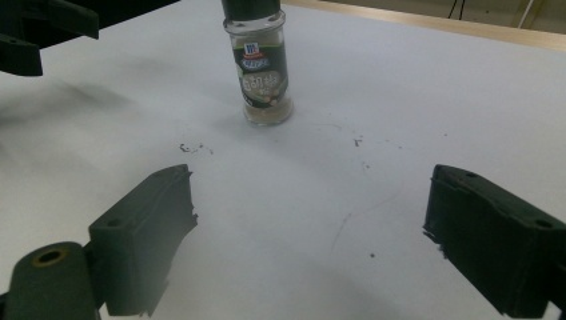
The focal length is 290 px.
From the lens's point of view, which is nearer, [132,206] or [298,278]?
[132,206]

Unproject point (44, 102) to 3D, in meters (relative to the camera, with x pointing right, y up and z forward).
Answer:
(-0.248, 0.060, 0.300)

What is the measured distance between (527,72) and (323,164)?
215mm

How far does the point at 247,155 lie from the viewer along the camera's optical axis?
0.211 meters

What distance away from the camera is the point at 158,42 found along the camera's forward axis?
39.4 cm

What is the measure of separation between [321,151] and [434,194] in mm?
119

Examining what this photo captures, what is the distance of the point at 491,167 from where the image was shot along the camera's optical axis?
182 millimetres

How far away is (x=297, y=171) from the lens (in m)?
0.195

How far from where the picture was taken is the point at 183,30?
0.419 metres

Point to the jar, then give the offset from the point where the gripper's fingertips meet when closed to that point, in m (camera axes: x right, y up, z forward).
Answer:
(263, 67), offset (-0.022, 0.070, 0.088)

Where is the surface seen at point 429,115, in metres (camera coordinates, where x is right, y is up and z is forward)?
(0.114, 0.034, 0.225)

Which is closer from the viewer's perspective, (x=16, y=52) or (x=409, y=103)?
(x=16, y=52)

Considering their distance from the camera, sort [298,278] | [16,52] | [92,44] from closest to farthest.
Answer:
[298,278], [16,52], [92,44]

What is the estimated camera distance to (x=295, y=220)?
167 mm

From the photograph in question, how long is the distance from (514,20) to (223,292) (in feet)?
4.930

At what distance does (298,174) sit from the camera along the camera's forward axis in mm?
193

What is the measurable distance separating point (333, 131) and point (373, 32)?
7.70 inches

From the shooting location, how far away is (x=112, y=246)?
0.062 meters
